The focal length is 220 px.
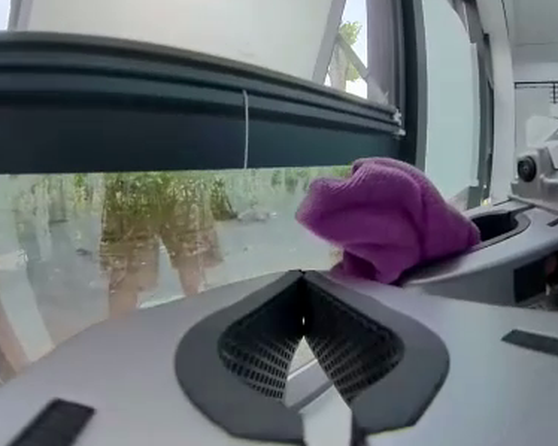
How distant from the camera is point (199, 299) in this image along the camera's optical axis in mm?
91

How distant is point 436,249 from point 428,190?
3.2 cm

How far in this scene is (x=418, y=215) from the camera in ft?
0.340

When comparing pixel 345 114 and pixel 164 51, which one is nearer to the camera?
pixel 164 51

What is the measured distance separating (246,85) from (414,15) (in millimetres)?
524

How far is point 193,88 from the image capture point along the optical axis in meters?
0.191

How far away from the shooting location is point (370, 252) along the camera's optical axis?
106mm

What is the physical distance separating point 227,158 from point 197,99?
76 mm

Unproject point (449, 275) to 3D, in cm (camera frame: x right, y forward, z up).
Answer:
(7.7, 9.0, -2.8)

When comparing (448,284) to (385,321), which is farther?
(448,284)

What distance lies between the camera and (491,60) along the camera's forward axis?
150.4cm

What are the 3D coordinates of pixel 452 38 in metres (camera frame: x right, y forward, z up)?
(1.056, 0.814, 1.052)

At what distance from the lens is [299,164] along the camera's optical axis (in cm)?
31.0

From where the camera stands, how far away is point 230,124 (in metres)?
0.233

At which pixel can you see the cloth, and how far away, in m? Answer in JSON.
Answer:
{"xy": [387, 220], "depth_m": 0.100}

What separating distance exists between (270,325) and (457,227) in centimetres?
10.6

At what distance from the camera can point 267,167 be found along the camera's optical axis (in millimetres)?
284

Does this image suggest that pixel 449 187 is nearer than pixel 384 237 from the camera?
No
